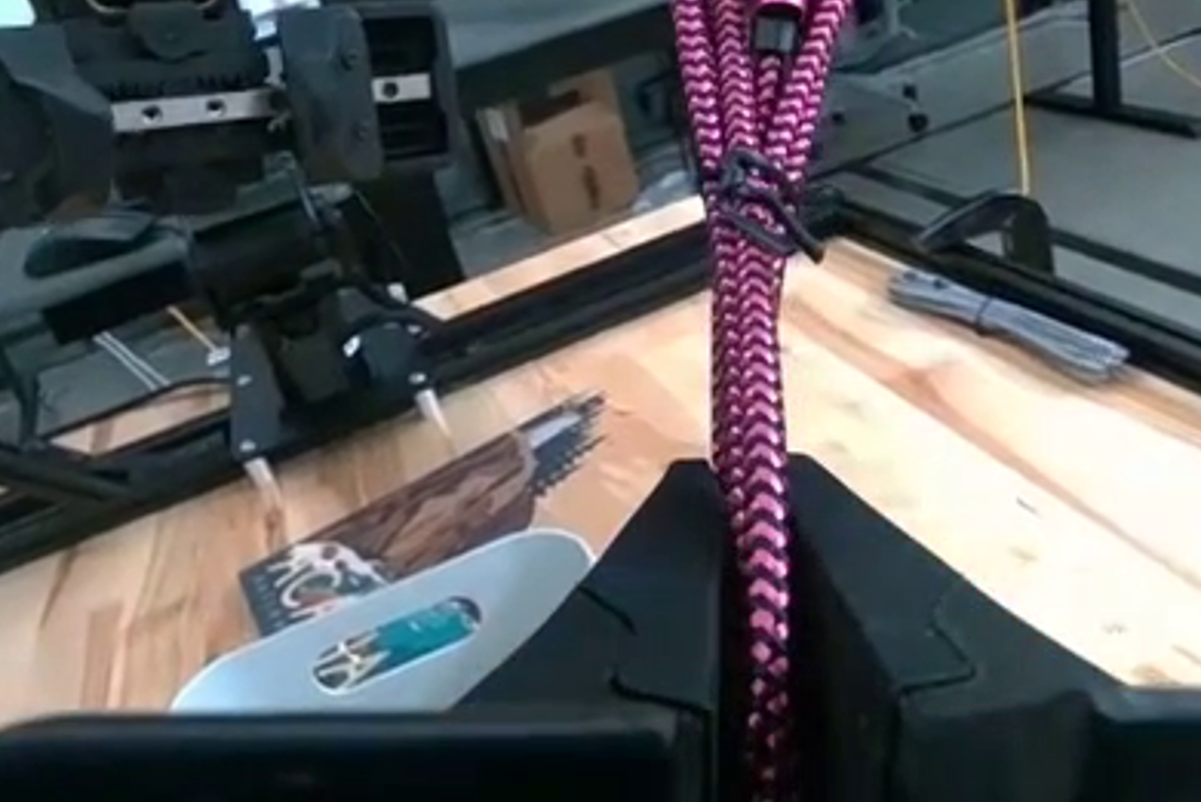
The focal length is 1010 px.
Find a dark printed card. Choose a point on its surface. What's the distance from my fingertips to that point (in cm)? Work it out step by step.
Where the fingertips would meet: pixel (747, 503), depth ≈ 10.9 cm
Dark printed card: pixel (465, 502), depth ≈ 51.2 cm
Forward = object depth - fingertip depth = 51.2 - 10.9 = 40.3 cm
Right of the fingertips ≈ -10.5 cm
Down from the fingertips ≈ 6.8 cm
Distance = √(forward² + right² + down²) = √(40.3² + (-10.5)² + 6.8²) = 42.2 cm
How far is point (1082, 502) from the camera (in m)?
0.412
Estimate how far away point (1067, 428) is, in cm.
45.8
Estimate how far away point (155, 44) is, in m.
0.333
